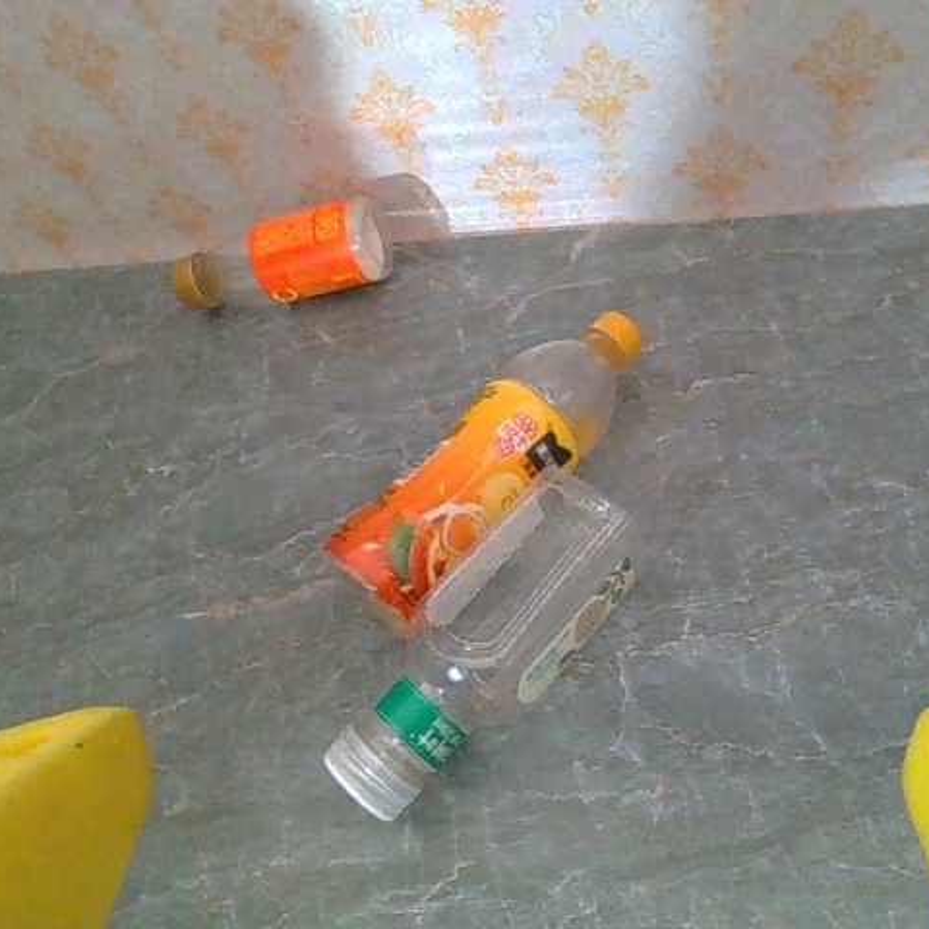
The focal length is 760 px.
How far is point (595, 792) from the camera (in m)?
0.319
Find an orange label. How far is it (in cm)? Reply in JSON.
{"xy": [314, 246], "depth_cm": 51.1}
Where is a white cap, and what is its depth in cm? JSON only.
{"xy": [374, 773], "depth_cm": 30.0}
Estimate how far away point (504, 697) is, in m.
0.313
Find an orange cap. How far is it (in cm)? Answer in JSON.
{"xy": [616, 341], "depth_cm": 41.4}
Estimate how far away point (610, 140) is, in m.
0.497
